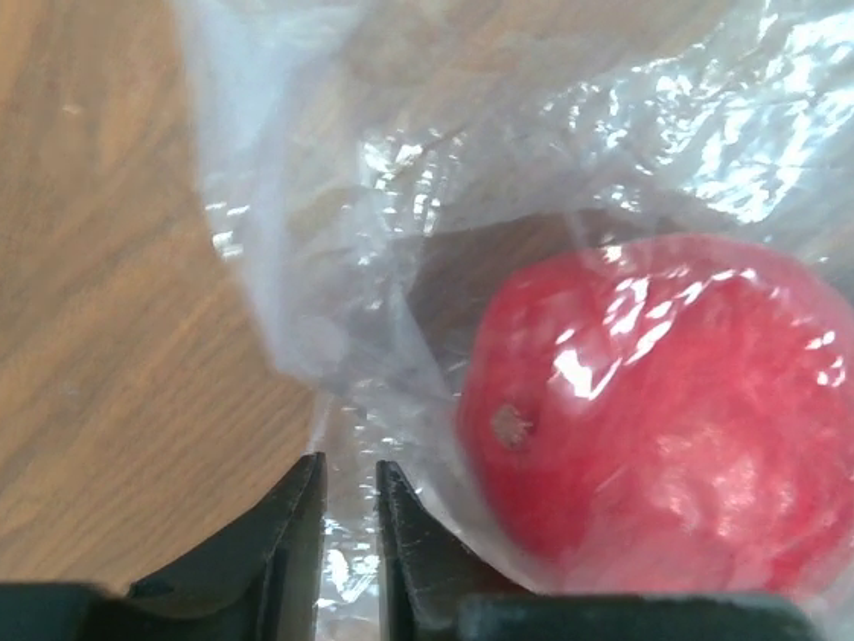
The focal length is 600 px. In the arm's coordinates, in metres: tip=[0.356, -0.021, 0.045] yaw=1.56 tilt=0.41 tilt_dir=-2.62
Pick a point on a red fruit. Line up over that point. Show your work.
Red fruit: at (658, 411)
Where the gripper would land: (369, 421)
Error right in the picture ≈ 0.061 m
Error up in the picture ≈ 0.038 m
Picture right, in the arm's axes = (cos(yaw), sin(yaw)) = (cos(1.56), sin(1.56)) = (0.011, 1.000)
Picture up, in the arm's axes = (-sin(yaw), cos(yaw)) = (-1.000, 0.011)
Move = error right × picture right + error up × picture up = 0.061 × (0.011, 1.000) + 0.038 × (-1.000, 0.011) = (-0.037, 0.061) m
New position = tip + move = (0.356, -0.021) + (-0.037, 0.061) = (0.319, 0.040) m
Distance to move = √((-0.037)² + 0.061²) = 0.071 m
Already lined up (within 0.02 m)? 0.071 ≥ 0.02, so no
